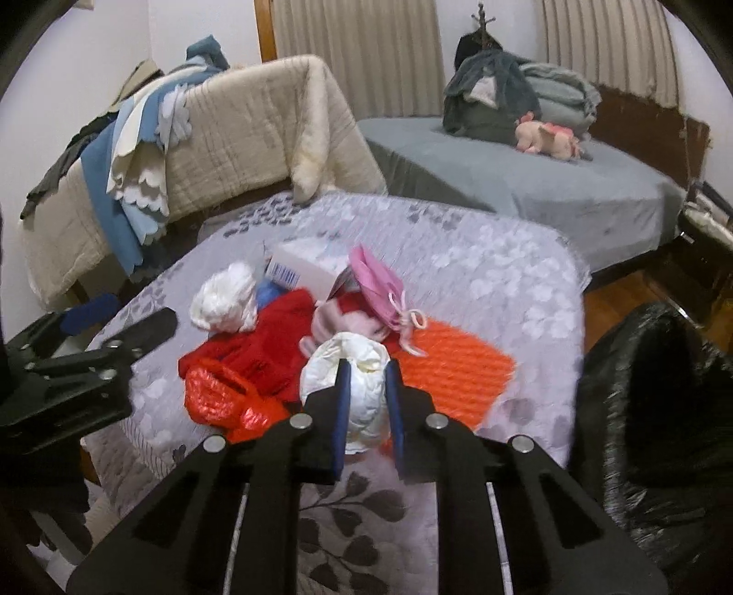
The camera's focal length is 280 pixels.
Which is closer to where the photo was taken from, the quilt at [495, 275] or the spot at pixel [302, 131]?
the quilt at [495, 275]

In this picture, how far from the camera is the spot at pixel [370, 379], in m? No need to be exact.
Estimated at 0.12 meters.

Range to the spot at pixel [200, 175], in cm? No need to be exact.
It's 47 centimeters away.

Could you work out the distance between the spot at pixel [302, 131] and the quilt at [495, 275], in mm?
It's about 425 millimeters.

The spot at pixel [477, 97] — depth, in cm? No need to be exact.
100 centimeters or so.

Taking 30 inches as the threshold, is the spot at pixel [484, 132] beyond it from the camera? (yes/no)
yes

